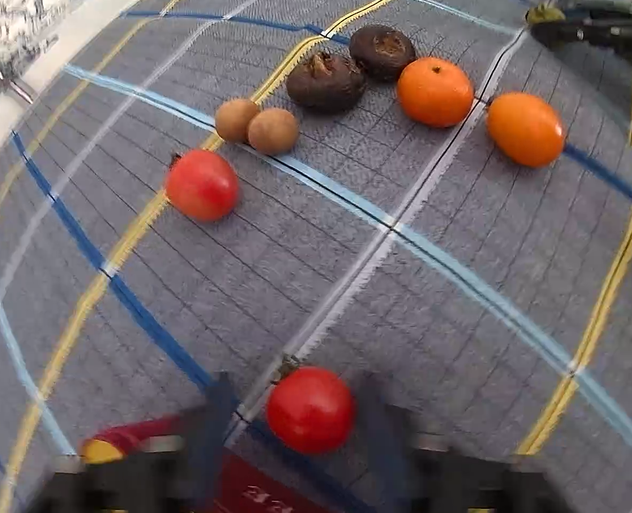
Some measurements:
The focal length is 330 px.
Q1. The spot at pixel (533,378) is how far from the camera? Measure in metres. A rough figure will do. Just the number.
A1. 0.11

Q2. The spot at pixel (284,446) is how far from the camera? Measure in metres. A rough figure will do. Just the number.
A2. 0.11

Q3. The spot at pixel (489,58) is how far from the camera? Measure in metres. A rough figure will do. Just the number.
A3. 0.16

Q4. The spot at pixel (397,123) is how far from the camera? Measure in metres. A rough figure will do. Just the number.
A4. 0.15

Q5. The spot at pixel (320,148) is how far from the camera? Measure in metres. A rough figure will do. Just the number.
A5. 0.15

